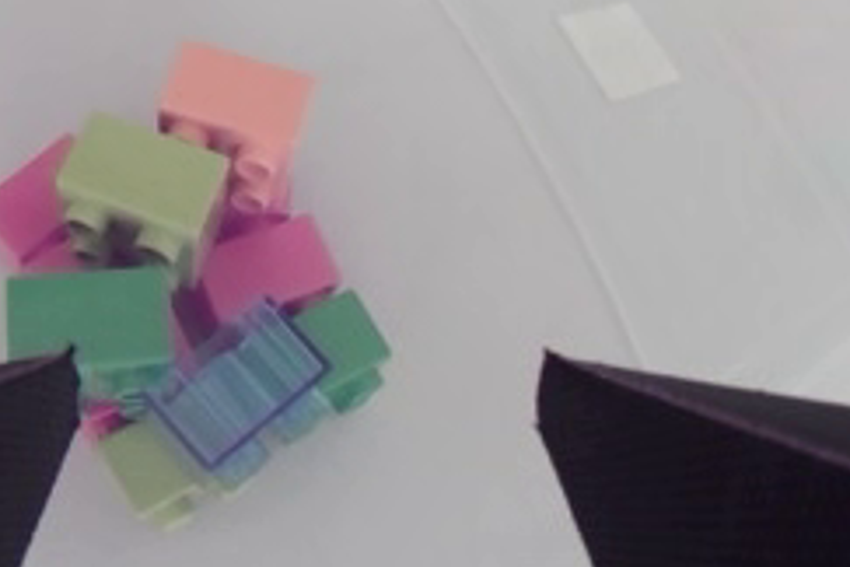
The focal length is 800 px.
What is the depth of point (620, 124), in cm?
26.9
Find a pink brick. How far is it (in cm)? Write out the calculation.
Location: (267, 264)
Endpoints: (203, 293), (326, 252)
Span in pixels = sqrt((326 - 203)**2 + (293 - 252)**2) = 130 px
True span ~ 3.1 cm
Depth = focal length * true span / span in pixels = 800 * 3.1 / 130 = 19.1 cm
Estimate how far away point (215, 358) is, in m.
0.146
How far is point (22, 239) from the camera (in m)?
0.181
